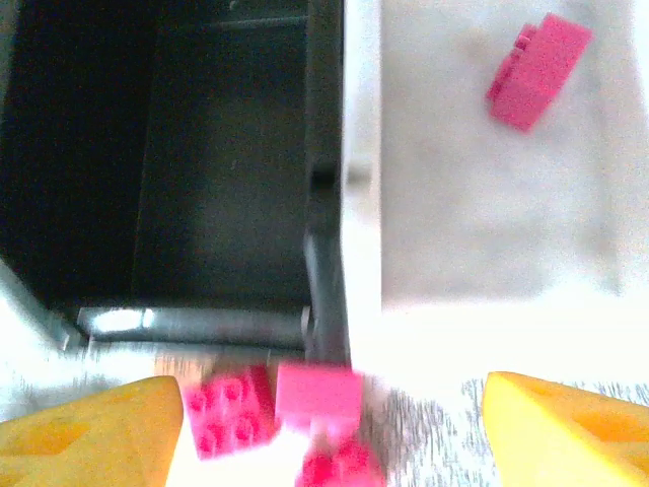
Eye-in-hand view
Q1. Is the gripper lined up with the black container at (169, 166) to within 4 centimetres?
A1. no

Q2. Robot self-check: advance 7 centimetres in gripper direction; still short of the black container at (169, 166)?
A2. yes

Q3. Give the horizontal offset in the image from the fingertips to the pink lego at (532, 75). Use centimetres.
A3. 8.0 centimetres right

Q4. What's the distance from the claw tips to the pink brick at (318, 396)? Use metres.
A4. 0.058 metres

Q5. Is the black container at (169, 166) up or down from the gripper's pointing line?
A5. up

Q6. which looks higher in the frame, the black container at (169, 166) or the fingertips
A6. the black container at (169, 166)

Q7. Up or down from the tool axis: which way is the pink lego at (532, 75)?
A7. up

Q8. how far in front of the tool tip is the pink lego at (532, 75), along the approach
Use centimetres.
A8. 9.7 centimetres

